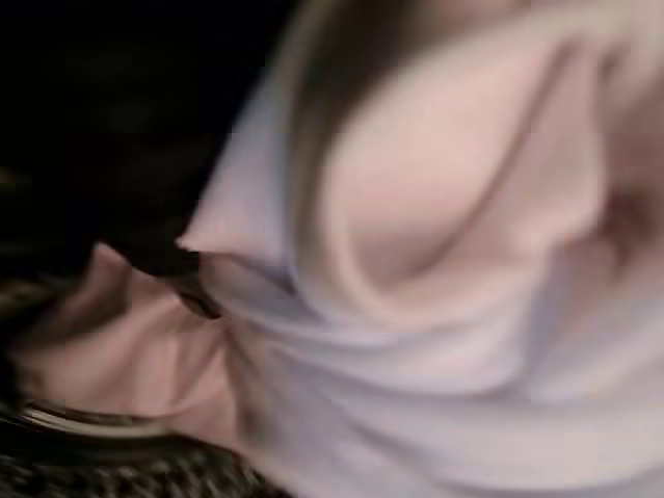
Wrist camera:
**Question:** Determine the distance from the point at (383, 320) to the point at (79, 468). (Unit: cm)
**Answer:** About 8.3cm

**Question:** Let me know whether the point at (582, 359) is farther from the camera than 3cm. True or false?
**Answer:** True

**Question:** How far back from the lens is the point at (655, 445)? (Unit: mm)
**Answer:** About 66mm

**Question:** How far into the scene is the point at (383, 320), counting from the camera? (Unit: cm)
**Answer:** About 6.1cm

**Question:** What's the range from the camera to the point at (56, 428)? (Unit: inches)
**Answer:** About 3.0in

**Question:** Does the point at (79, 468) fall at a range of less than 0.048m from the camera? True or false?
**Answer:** False

